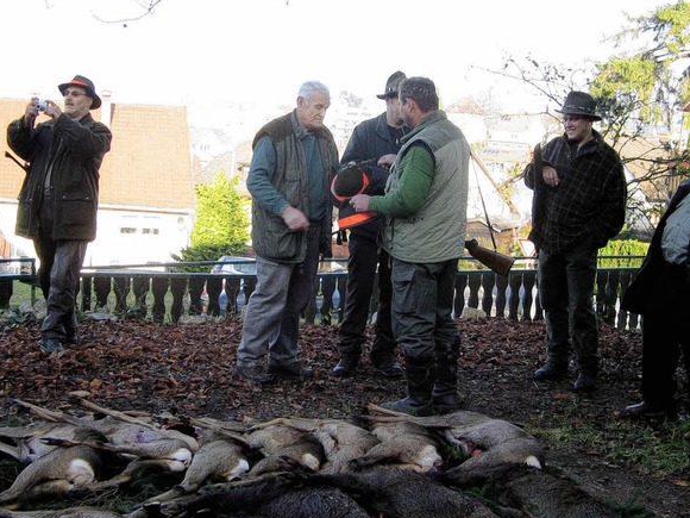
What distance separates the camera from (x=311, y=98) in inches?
263

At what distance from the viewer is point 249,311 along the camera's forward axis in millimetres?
6691

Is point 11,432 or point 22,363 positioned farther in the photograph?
point 22,363

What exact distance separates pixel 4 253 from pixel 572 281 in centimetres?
2505

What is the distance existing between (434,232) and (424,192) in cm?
32

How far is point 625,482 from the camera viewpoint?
4.67 metres

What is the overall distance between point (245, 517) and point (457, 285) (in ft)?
30.5

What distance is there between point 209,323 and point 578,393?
5.35 metres

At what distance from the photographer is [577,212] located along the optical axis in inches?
267

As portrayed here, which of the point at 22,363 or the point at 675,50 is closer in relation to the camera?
the point at 22,363

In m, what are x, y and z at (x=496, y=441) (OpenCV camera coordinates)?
(0.80, 0.97, 4.28)

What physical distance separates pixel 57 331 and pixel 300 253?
2.63 meters

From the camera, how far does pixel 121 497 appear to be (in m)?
3.74

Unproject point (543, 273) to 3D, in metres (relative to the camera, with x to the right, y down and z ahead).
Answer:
(1.74, 0.13, 7.10)

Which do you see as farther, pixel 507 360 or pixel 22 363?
pixel 507 360

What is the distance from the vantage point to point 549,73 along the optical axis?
1666cm

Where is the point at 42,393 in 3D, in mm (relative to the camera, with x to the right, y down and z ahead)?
(-2337, 1038, 6294)

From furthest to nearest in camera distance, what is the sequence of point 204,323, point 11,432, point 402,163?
point 204,323
point 402,163
point 11,432

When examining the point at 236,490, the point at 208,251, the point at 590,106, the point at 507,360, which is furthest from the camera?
the point at 208,251

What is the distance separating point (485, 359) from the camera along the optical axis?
8377 mm

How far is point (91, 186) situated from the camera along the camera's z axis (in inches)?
300

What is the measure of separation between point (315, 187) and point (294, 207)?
0.34m

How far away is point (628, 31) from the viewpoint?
2208 centimetres
